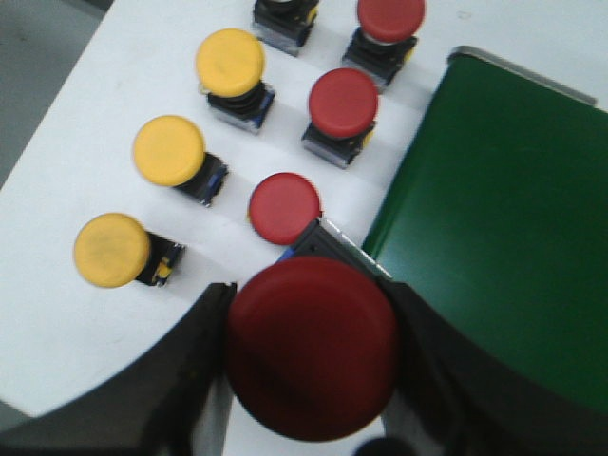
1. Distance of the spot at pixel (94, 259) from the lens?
The spot at pixel (94, 259) sits about 23.9 centimetres away.
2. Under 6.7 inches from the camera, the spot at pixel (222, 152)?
no
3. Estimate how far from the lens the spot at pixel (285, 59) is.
I'd say 33.3 centimetres.
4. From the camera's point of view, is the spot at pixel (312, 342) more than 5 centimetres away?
yes
